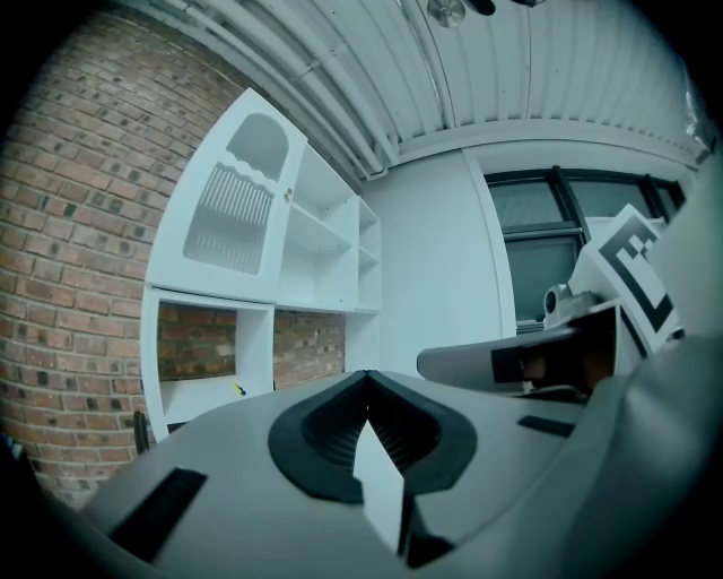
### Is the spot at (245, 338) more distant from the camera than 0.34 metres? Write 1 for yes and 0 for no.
1

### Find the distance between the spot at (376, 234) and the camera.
1.093 metres

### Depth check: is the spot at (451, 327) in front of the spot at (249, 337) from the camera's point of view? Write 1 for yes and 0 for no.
0

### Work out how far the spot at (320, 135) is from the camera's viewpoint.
1.075 metres

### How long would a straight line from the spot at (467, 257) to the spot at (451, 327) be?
0.501 metres

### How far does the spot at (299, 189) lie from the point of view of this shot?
0.798 metres

